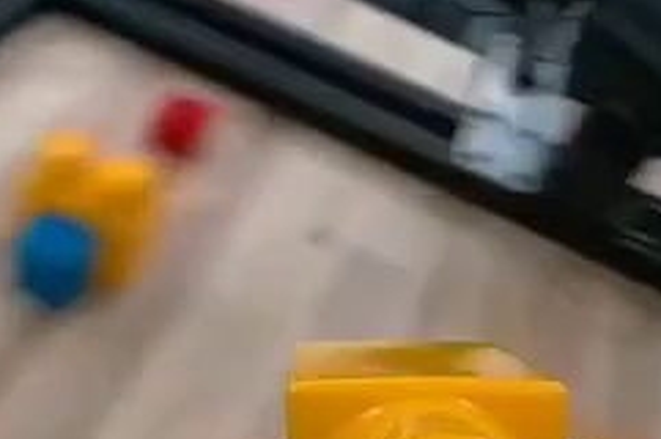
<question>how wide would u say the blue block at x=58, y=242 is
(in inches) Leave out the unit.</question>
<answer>1.4</answer>
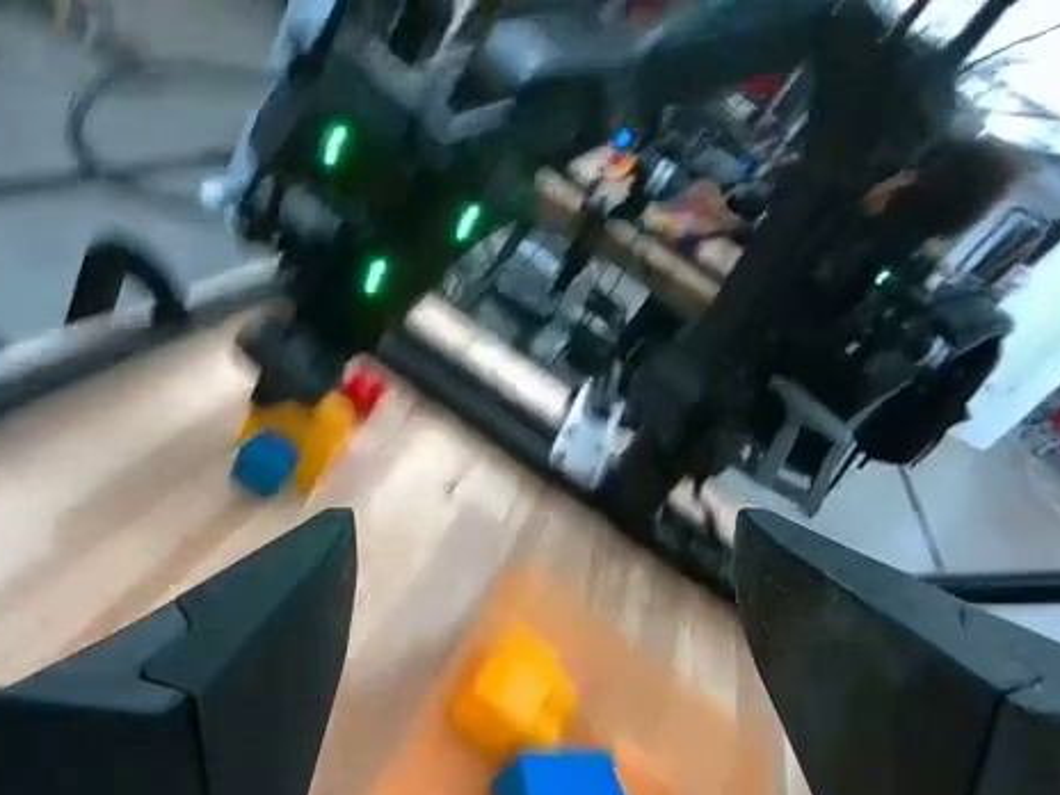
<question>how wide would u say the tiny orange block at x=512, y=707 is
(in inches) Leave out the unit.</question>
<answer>2.5</answer>
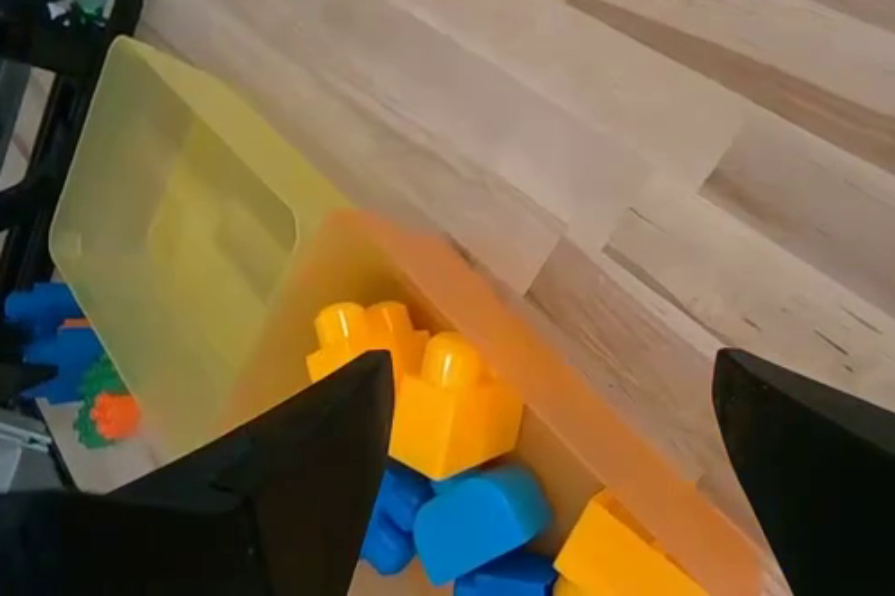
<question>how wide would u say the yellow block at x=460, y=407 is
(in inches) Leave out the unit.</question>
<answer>2.4</answer>
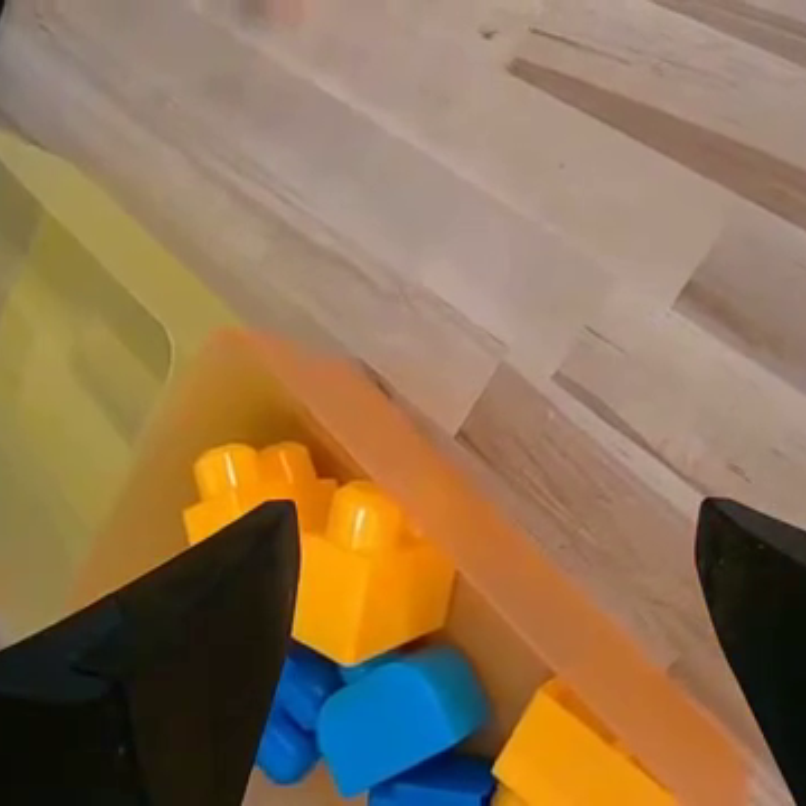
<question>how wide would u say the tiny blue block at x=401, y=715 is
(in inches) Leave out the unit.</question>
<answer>1.4</answer>
